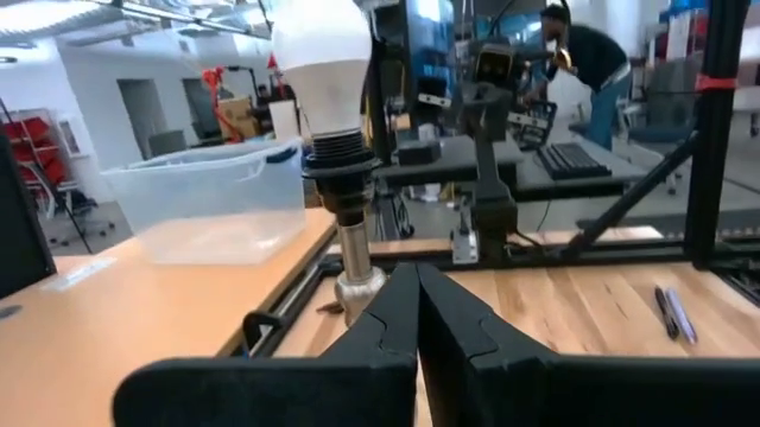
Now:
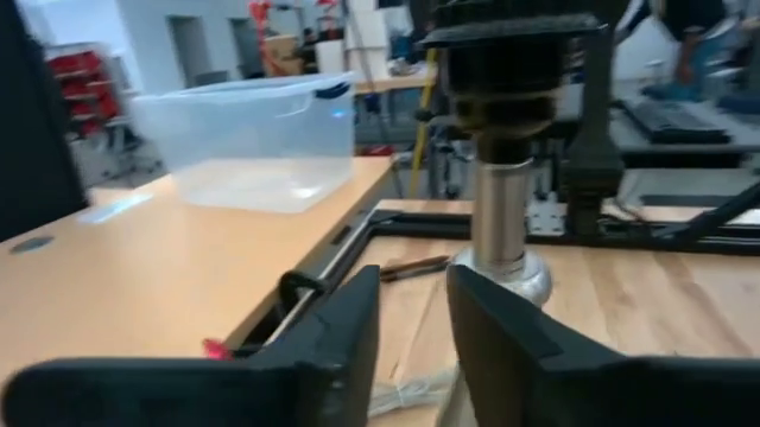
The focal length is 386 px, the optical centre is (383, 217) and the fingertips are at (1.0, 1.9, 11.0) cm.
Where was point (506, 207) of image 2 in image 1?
[357, 250]
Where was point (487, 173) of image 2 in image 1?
[344, 231]
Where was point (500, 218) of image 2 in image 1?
[355, 258]
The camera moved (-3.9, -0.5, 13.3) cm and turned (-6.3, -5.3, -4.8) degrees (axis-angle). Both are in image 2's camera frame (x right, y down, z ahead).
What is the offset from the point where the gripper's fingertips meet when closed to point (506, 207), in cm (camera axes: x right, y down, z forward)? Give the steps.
Same point in image 1: (357, 250)
Lens distortion: small
With the camera's turn undone = (357, 250) rotated by (6.3, 5.3, 4.8) degrees = (392, 207)
Disparity in x = 392 - 506 = -114 px
Pixels from centre = 392 - 383 = 9 px
Depth = (focal length * move right - pixels from centre * move ahead) / disparity = (386 * (-3.9) - 9 * 13.3) / (-114) = (-1505.4 - 119.7) / (-114) = -1625.1 / (-114) = 14.3 cm
Right of the camera = (x - centre x) * depth / focal length = (506 - 383) * 14.3 / 386 = 4.6 cm
Down from the camera = (y - centre y) * depth / focal length = (207 - 217) * 14.3 / 386 = -0.4 cm
Offset = (right, down, depth) - fingertips = (4.6, -0.4, 14.3) - (1.0, 1.9, 11.0) = (3.6, -2.3, 3.3) cm
Between the fingers? no
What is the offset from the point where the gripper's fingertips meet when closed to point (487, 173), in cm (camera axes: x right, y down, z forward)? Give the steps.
Same point in image 1: (344, 231)
Lens distortion: small
With the camera's turn undone = (344, 231) rotated by (6.3, 5.3, 4.8) degrees = (381, 187)
Disparity in x = 381 - 487 = -106 px
Pixels from centre = 381 - 383 = -2 px
Depth = (focal length * move right - pixels from centre * move ahead) / disparity = (386 * (-3.9) - (-2) * 13.3) / (-106) = (-1505.4 - (-26.6)) / (-106) = -1478.8 / (-106) = 14.0 cm
Right of the camera = (x - centre x) * depth / focal length = (487 - 383) * 14.0 / 386 = 3.8 cm
Down from the camera = (y - centre y) * depth / focal length = (173 - 217) * 14.0 / 386 = -1.6 cm
Offset = (right, down, depth) - fingertips = (3.8, -1.6, 14.0) - (1.0, 1.9, 11.0) = (2.8, -3.5, 3.0) cm
Between the fingers? no
